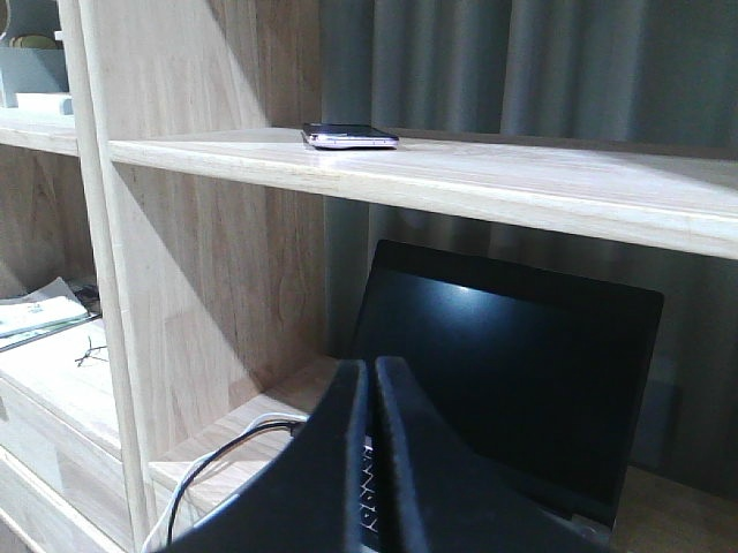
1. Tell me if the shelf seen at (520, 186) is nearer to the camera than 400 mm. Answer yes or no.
yes
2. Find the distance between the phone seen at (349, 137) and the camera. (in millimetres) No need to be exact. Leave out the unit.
456
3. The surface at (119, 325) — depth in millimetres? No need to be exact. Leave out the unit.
562
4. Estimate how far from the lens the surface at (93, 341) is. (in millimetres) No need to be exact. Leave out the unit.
869
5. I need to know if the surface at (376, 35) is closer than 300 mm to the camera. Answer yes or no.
no
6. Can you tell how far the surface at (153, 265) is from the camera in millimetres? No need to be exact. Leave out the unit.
559
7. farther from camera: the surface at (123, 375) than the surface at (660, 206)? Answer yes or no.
yes
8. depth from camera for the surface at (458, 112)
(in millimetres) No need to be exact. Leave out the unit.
703
